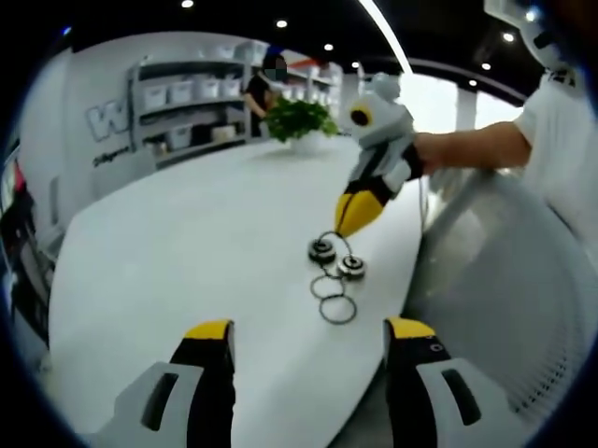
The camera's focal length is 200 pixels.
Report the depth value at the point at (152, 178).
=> 74.0 centimetres
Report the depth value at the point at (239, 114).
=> 258.3 centimetres
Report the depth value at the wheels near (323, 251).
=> 28.6 centimetres
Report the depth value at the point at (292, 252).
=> 31.2 centimetres
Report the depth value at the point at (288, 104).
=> 81.6 centimetres
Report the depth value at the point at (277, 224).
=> 38.4 centimetres
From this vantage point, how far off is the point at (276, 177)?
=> 63.0 centimetres
